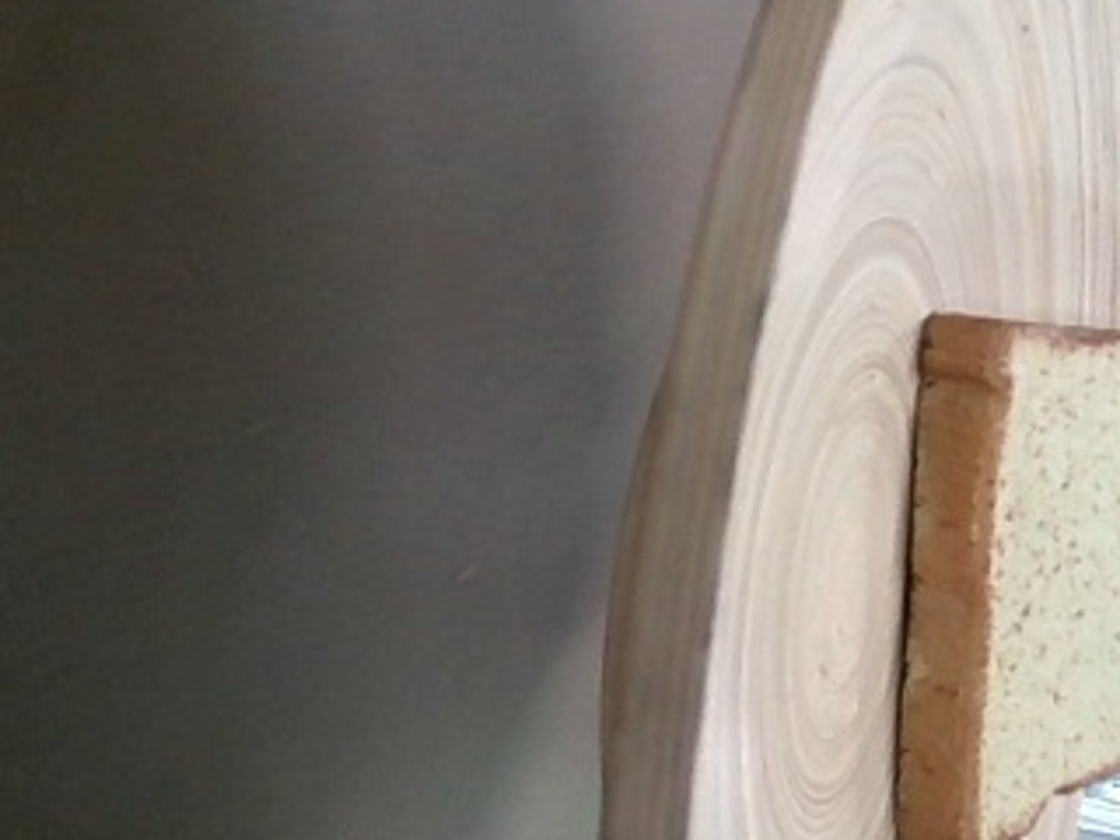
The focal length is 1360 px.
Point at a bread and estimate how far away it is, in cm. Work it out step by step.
Position in the image: (1065, 446)
Opposite edges: (1044, 801), (1074, 333)
Span in pixels = sqrt((1074 - 1044)^2 + (801 - 333)^2) = 469 px
Actual span ≈ 8.7 cm
Depth = focal length * actual span / span in pixels = 1360 * 8.7 / 469 = 25.2 cm
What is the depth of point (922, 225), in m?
0.214
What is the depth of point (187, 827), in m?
0.254
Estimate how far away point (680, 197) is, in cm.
45.8
